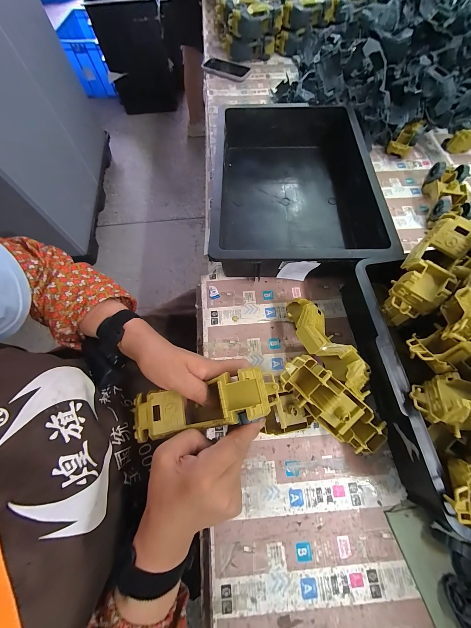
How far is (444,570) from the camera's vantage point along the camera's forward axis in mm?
297

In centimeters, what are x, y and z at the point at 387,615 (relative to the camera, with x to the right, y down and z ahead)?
(18.6, 36.8, 28.3)

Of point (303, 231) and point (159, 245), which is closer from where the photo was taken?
point (303, 231)

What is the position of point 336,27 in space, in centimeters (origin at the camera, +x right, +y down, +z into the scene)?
(26.0, -73.6, 59.4)

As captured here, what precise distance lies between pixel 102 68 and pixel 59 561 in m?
2.95

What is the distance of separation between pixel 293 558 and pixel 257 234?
532 mm

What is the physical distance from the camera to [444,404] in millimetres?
247

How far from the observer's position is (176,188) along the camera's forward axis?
1609mm

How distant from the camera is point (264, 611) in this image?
286mm

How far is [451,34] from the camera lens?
1.756ft

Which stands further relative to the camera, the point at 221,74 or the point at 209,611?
the point at 221,74

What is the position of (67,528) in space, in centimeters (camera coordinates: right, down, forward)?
(-14.2, 18.2, 19.6)

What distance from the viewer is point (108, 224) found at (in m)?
1.49

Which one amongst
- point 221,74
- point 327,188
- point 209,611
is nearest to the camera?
point 209,611

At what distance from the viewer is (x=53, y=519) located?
0.638 feet

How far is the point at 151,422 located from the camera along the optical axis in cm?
25.9

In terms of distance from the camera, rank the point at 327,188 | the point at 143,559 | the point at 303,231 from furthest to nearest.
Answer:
the point at 327,188 → the point at 303,231 → the point at 143,559

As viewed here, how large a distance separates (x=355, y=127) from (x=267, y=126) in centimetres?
20.7

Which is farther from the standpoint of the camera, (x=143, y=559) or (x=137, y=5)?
(x=137, y=5)

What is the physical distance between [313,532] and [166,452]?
0.830 feet

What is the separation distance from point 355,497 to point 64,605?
343 millimetres

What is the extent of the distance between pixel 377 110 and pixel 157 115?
212.8cm

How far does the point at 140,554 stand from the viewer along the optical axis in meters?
0.22
